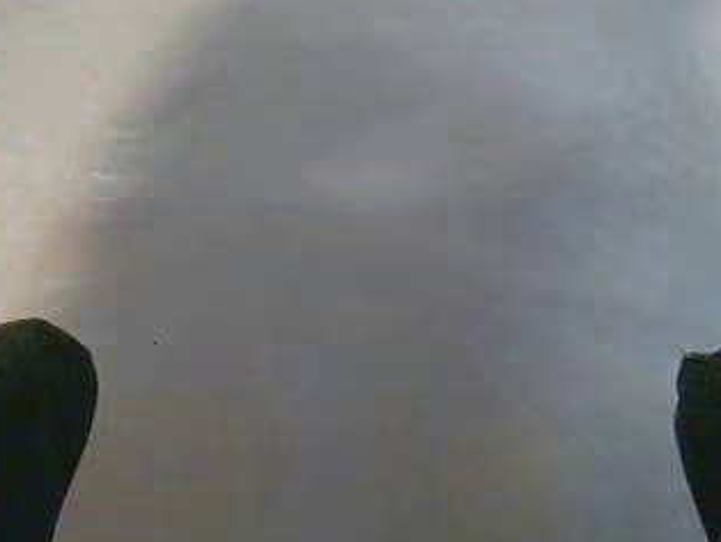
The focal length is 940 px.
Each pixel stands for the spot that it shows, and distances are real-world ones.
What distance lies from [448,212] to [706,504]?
14.5 cm

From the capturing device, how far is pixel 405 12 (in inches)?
12.60

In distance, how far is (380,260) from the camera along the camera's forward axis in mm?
229

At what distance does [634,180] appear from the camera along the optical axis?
0.256m

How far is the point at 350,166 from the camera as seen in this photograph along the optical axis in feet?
0.829

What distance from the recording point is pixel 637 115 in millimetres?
289

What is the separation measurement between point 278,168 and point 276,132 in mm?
19

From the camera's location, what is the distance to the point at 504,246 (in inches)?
8.94

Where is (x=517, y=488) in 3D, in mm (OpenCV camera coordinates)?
(32, 45, 196)

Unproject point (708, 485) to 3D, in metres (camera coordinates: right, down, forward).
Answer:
(0.035, 0.022, 0.096)

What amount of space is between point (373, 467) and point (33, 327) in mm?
120

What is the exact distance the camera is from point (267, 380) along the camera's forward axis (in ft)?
0.714

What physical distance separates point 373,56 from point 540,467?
0.493ft

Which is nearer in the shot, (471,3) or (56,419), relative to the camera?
(56,419)

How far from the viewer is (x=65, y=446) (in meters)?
0.093

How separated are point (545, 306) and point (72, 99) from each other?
491 millimetres

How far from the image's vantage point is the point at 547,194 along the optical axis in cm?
24.0

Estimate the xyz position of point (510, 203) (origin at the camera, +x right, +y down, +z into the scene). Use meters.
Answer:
(0.037, -0.016, 0.237)

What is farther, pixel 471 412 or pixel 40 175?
pixel 40 175

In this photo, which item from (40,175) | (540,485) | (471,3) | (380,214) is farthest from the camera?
(40,175)

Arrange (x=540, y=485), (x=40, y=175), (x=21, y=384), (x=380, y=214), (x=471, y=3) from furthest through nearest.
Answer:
(x=40, y=175), (x=471, y=3), (x=380, y=214), (x=540, y=485), (x=21, y=384)

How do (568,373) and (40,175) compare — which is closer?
(568,373)

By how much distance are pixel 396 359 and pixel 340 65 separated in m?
0.119
